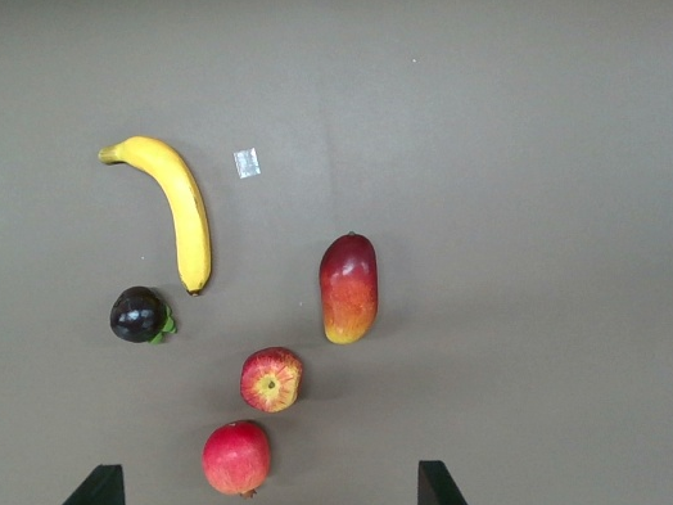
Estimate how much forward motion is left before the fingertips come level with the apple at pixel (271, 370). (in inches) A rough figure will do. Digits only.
14
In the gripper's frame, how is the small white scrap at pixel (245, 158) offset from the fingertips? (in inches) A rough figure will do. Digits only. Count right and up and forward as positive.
-2, 7, 16
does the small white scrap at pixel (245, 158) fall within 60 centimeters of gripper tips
Yes
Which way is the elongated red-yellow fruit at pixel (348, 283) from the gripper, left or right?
right
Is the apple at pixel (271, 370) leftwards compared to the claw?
Yes
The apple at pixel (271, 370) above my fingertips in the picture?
Yes
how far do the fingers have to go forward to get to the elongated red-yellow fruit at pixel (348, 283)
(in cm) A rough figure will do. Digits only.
36
